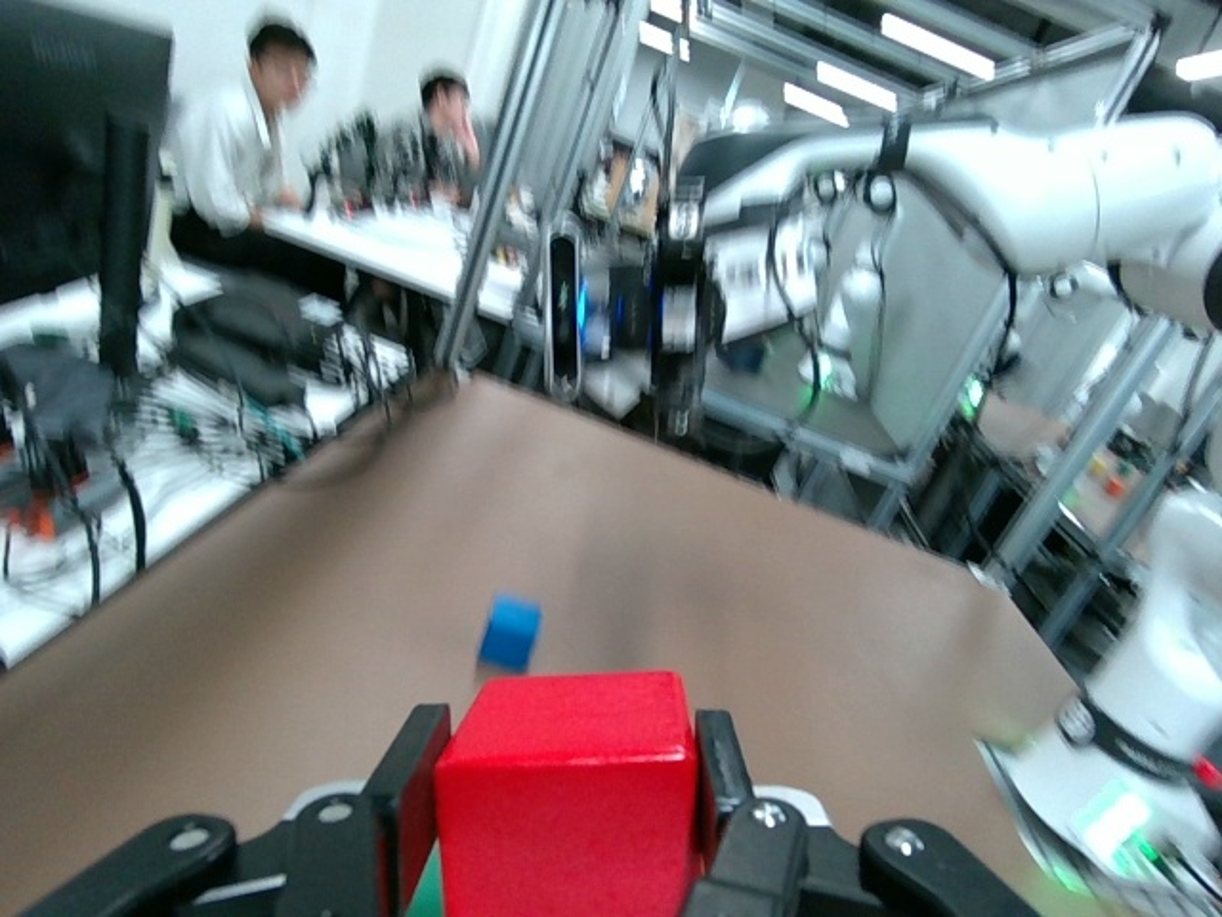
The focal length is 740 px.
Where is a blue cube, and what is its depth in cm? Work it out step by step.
Pixel: (508, 631)
Edges: (485, 626), (535, 641)
Span in the image = √((535 − 485)² + (641 − 626)²) = 52 px
Actual span ≈ 5.1 cm
Depth = focal length × actual span / span in the image = 740 × 5.1 / 52 = 72.6 cm
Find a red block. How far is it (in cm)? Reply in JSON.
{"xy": [564, 803], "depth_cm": 13.4}
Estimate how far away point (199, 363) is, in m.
1.04
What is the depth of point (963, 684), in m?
1.09
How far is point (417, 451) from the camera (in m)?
1.10
